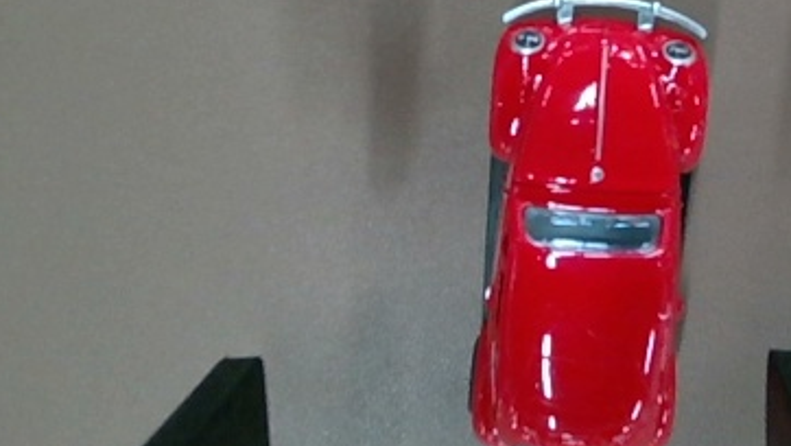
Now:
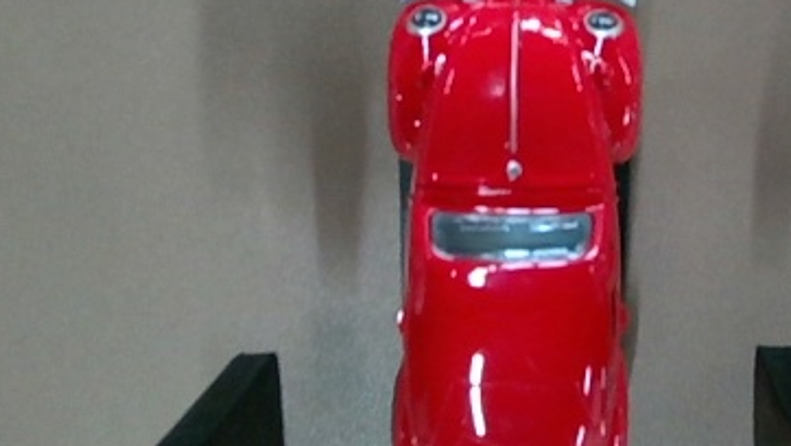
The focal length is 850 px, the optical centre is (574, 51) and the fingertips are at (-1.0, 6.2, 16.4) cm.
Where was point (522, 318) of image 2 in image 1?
[594, 301]
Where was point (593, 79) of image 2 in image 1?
[668, 100]
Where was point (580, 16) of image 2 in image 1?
[658, 44]
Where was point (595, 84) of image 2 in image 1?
[669, 103]
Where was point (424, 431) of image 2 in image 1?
[502, 392]
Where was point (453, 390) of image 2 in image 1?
[529, 358]
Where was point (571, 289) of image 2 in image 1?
[639, 279]
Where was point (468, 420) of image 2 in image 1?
[539, 386]
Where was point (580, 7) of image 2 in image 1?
[658, 36]
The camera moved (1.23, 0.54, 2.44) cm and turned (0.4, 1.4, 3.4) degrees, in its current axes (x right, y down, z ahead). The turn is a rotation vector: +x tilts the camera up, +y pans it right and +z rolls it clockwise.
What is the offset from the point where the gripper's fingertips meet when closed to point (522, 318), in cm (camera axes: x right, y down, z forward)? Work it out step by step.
Same point in image 1: (594, 301)
Lens distortion: small
With the camera's turn undone = (594, 301) rotated by (-0.4, -1.4, -3.4) degrees = (588, 306)
Shift in x = 588 − 522 = 66 px
Pixels from centre = 588 − 574 = 14 px
Depth = (focal length × move right − pixels from centre × move ahead) / shift = (850 × 1.23 − 14 × 2.44) / 66 = (1045.5 − 34.16) / 66 = 1011.34 / 66 = 15.3 cm
Right of the camera = (x − centre x) × depth / focal length = (522 − 574) × 15.3 / 850 = -0.9 cm
Down from the camera = (y − centre y) × depth / focal length = (318 − 51) × 15.3 / 850 = 4.8 cm
Offset = (right, down, depth) − fingertips = (-0.9, 4.8, 15.3) − (-1.0, 6.2, 16.4) = (0.1, -1.4, -1.1) cm
Would closing now pinch that exact spot? maybe
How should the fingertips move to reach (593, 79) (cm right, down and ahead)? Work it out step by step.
Same point in image 1: (668, 100)
Lens distortion: small
With the camera's turn undone = (668, 100) rotated by (-0.4, -1.4, -3.4) degrees = (650, 101)
Shift in x = 650 − 593 = 57 px
Pixels from centre = 650 − 574 = 76 px
Depth = (focal length × move right − pixels from centre × move ahead) / shift = (850 × 1.23 − 76 × 2.44) / 57 = (1045.5 − 185.44) / 57 = 860.06 / 57 = 15.1 cm
Right of the camera = (x − centre x) × depth / focal length = (593 − 574) × 15.1 / 850 = 0.3 cm
Down from the camera = (y − centre y) × depth / focal length = (79 − 51) × 15.1 / 850 = 0.5 cm
Offset = (right, down, depth) − fingertips = (0.3, 0.5, 15.1) − (-1.0, 6.2, 16.4) = (1.3, -5.7, -1.3) cm
Would closing now pinch that exact spot? no
